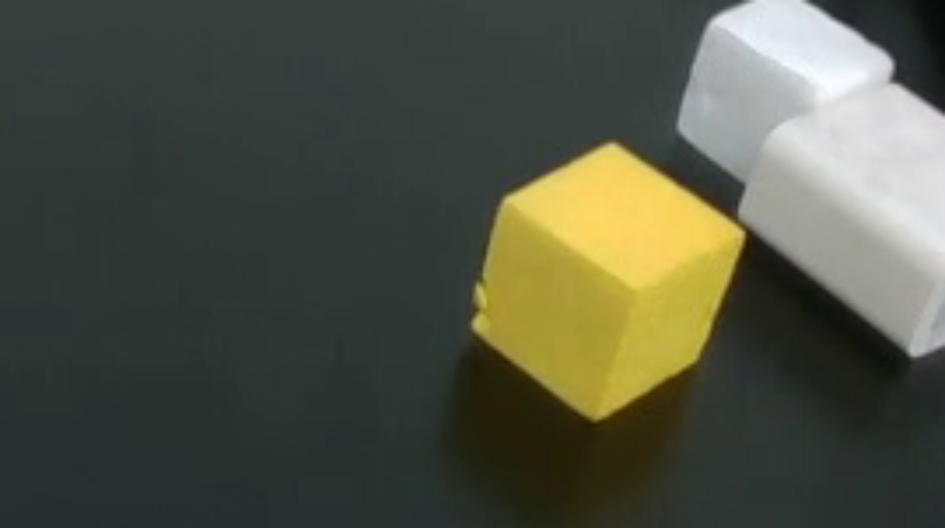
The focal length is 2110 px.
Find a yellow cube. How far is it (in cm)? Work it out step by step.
Position in the image: (610, 264)
Opposite edges: (537, 375), (667, 180)
Span in pixels = √((667 − 537)² + (375 − 180)²) = 234 px
Real span ≈ 4.9 cm
Distance from the camera = focal length × real span ÷ span in pixels = 2110 × 4.9 ÷ 234 = 44.2 cm
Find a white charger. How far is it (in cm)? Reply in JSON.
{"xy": [876, 194], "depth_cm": 46.5}
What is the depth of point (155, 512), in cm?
40.0
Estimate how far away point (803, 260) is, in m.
0.482
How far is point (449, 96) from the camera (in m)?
0.527
